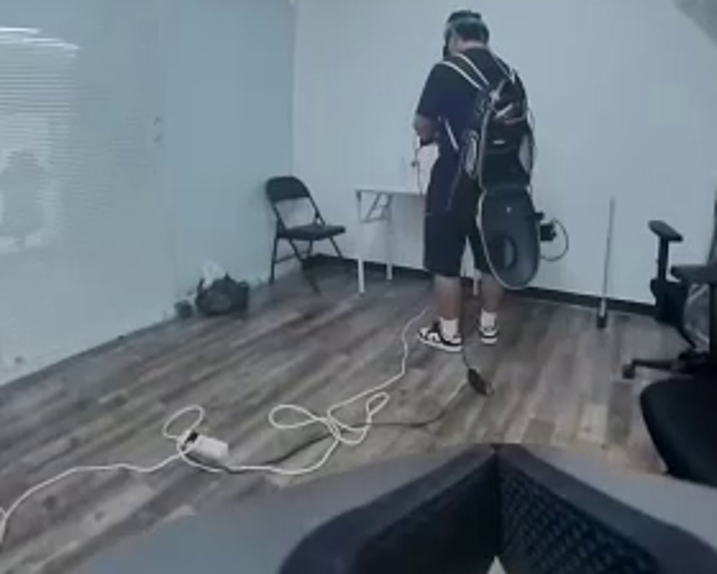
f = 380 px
closer to camera: the surface at (644, 275) or the standing person at (480, 147)?
Answer: standing person at (480, 147)
Of the surface at (459, 116) and the surface at (280, 57), which sits deeper in the scene?
Answer: surface at (280, 57)
Where along the depth axis is the surface at (377, 308), counting from the camera, in m? Leave out the unit.
Answer: 2.55
How far does the camera sit from the surface at (377, 354), in m? Leave out the unit.
Answer: 1.99
Estimate how far the surface at (229, 375) lies from the standing person at (480, 147) in the physical scene. Use m. Leave out the unit.
Answer: 1.54
Camera distance of the surface at (147, 267), in m? Leave out the unit.
Answer: 2.45
Is the surface at (229, 375) nearer than 1 metre to the camera or not? Reply YES or NO.
Answer: NO
